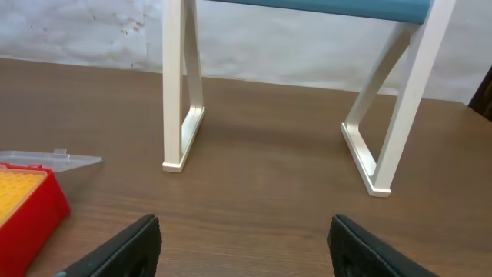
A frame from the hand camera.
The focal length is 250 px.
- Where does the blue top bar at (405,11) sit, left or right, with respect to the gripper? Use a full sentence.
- With respect to the fingers, the blue top bar at (405,11) is located on the right.
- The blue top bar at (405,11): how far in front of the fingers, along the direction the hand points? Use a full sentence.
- Looking down the gripper's axis, the fingertips are behind the blue top bar at (405,11) by 0.225 m.
